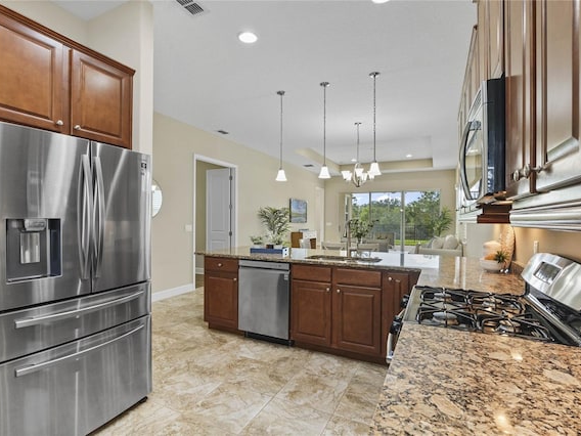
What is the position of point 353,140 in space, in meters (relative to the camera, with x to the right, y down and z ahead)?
(1.32, -1.63, 7.03)

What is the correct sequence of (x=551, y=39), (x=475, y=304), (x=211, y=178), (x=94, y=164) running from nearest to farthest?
(x=551, y=39)
(x=475, y=304)
(x=94, y=164)
(x=211, y=178)

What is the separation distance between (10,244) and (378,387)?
7.95 feet

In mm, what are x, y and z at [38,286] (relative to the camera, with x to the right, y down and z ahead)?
(-1224, 330, 1591)

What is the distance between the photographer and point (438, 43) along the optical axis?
3.06 m

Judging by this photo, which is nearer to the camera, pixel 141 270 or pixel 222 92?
pixel 141 270

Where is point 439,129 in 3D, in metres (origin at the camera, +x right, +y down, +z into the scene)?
(2.63, -1.57, 5.92)

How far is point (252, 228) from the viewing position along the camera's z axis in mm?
7272

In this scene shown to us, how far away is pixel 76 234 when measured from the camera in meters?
1.75

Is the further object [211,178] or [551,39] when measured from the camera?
[211,178]

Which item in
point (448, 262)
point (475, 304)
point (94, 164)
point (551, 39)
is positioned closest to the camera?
point (551, 39)

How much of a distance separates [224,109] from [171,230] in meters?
2.04

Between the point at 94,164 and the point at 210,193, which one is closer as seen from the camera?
the point at 94,164

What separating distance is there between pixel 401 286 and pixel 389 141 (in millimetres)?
5088

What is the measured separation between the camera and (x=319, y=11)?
8.48ft

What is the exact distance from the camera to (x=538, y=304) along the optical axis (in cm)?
136

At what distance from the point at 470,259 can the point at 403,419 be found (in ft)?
10.0

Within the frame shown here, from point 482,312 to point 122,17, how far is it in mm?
2994

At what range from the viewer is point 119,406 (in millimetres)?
1986

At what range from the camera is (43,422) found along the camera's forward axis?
5.31ft

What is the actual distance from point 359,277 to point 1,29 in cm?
276

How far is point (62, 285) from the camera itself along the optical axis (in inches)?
66.5

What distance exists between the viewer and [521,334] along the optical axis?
1130 mm
